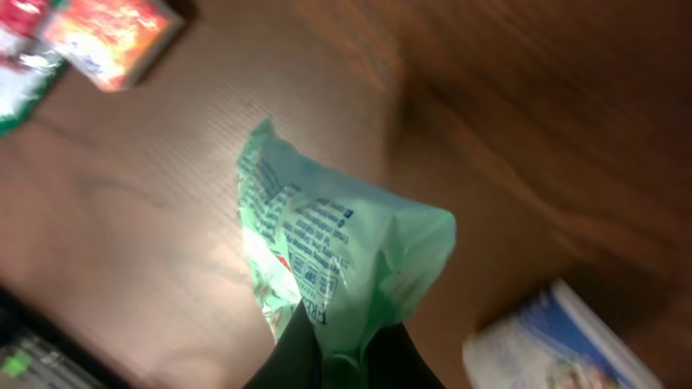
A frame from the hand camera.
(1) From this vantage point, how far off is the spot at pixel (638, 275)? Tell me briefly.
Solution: Somewhere near 24.3 centimeters.
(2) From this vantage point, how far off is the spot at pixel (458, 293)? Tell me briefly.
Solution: Somewhere near 27.1 centimeters.
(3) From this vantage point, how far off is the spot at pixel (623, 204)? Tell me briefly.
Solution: Somewhere near 23.3 centimeters.
